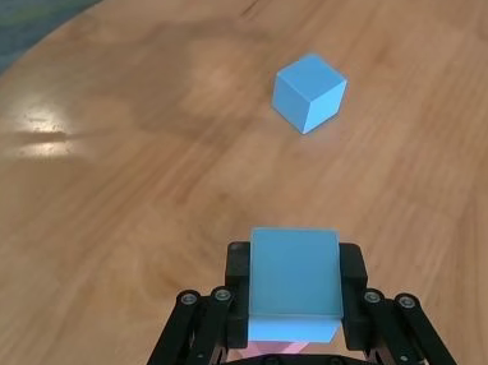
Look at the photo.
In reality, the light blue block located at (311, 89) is 4.2 cm wide.
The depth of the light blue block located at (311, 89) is 29.3 cm.
